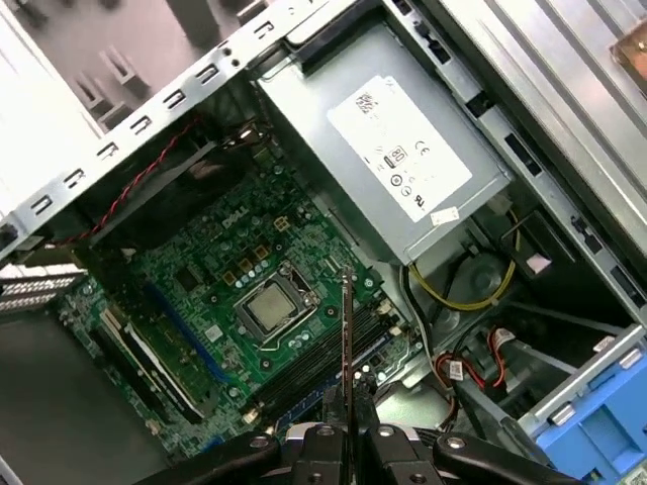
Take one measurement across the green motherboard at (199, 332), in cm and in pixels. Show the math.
Actual span ≈ 24.6 cm
Opposite edges: (112, 380), (350, 250)
Span in the image = √((350 - 112)² + (380 - 250)²) = 271 px
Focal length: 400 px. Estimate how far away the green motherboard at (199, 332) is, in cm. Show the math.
Depth = focal length × actual span / span in the image = 400 × 24.6 / 271 = 36.3 cm
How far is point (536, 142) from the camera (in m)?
0.213
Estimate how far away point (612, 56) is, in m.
0.384
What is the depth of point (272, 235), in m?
0.364
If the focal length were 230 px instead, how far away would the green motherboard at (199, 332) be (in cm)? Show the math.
Depth = focal length × actual span / span in the image = 230 × 24.6 / 271 = 20.9 cm
